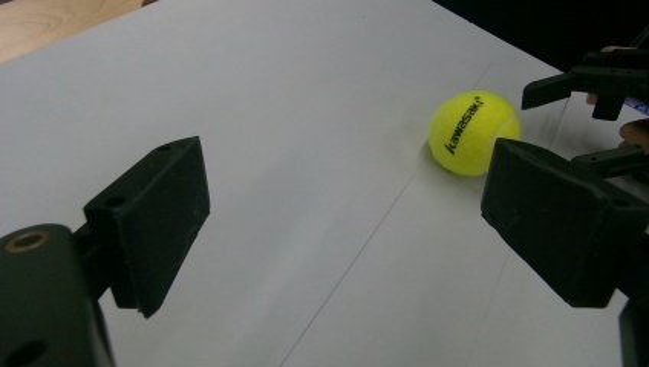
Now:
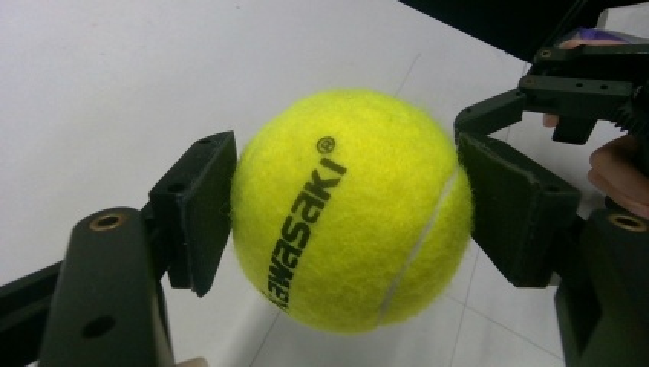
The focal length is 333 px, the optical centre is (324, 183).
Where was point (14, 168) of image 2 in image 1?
[238, 91]
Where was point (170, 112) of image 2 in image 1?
[324, 74]
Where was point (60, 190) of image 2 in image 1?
[264, 107]
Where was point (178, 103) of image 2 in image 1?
[329, 70]
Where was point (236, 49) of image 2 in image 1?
[364, 43]
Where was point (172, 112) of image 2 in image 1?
[325, 74]
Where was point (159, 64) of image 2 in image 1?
[316, 45]
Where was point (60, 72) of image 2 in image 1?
[257, 42]
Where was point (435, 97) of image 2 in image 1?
[503, 92]
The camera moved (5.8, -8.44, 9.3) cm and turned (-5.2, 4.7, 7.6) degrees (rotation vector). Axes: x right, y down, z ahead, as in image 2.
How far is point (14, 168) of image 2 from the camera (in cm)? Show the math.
Match in image 1: (238, 91)
Lens distortion: small
Without the rotation = (238, 91) rotated by (5.2, -4.7, -7.6) degrees = (191, 70)
Parallax in x = 191 - 14 = 177 px
Pixels from centre = 191 - 324 = -133 px
Depth = (focal length · move right - pixels from centre · move ahead) / parallax = (333 · 5.8 - (-133) · 9.3) / 177 = (1931.4 - (-1236.9)) / 177 = 3168.3 / 177 = 17.9 cm
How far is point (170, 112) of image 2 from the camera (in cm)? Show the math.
Match in image 1: (324, 74)
Lens distortion: small
Without the rotation = (324, 74) rotated by (5.2, -4.7, -7.6) degrees = (279, 42)
Parallax in x = 279 - 170 = 109 px
Pixels from centre = 279 - 324 = -45 px
Depth = (focal length · move right - pixels from centre · move ahead) / parallax = (333 · 5.8 - (-45) · 9.3) / 109 = (1931.4 - (-418.5)) / 109 = 2349.9 / 109 = 21.6 cm
